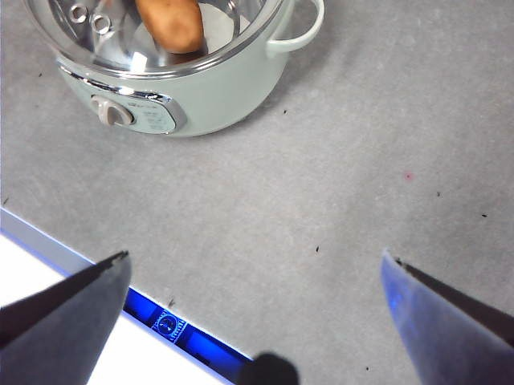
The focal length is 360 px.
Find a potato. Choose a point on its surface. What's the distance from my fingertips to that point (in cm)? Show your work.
Where the fingertips would meet: pixel (263, 261), depth ≈ 13.4 cm
Potato: pixel (170, 22), depth ≈ 33.5 cm
Ahead = object depth − fingertip depth = 33.5 − 13.4 = 20.1 cm
Right of the fingertips ≈ -8.5 cm
Down from the fingertips ≈ -18.2 cm
Distance = √(ahead² + right² + down²) = √(20.1² + (-8.5)² + (-18.2)²) = 28.4 cm
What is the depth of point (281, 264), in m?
0.389
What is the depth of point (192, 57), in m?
0.365
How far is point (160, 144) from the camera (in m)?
0.424
